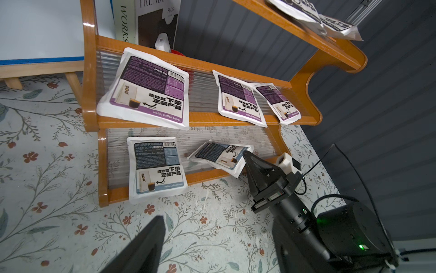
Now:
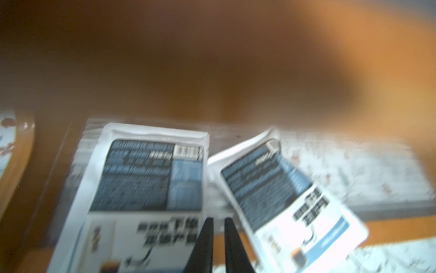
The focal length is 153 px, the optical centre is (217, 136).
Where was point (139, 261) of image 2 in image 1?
[161, 182]
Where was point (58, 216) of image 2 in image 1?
[111, 182]
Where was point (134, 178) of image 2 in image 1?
[149, 156]
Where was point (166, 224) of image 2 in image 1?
[167, 170]
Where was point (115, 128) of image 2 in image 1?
[132, 139]
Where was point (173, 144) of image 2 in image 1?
[161, 142]
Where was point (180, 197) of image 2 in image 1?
[170, 161]
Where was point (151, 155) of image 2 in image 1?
[153, 148]
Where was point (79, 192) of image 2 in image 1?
[129, 164]
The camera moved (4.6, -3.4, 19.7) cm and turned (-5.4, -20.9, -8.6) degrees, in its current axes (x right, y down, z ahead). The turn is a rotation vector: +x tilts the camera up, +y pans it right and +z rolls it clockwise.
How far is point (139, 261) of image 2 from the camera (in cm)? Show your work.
In image 1: (161, 182)
Lens distortion: small, but non-square pixels can throw off triangulation
Depth ≈ 9.8 cm
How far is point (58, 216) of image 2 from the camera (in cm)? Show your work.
In image 1: (111, 182)
Lens distortion: small, but non-square pixels can throw off triangulation
Depth ≈ 12.5 cm
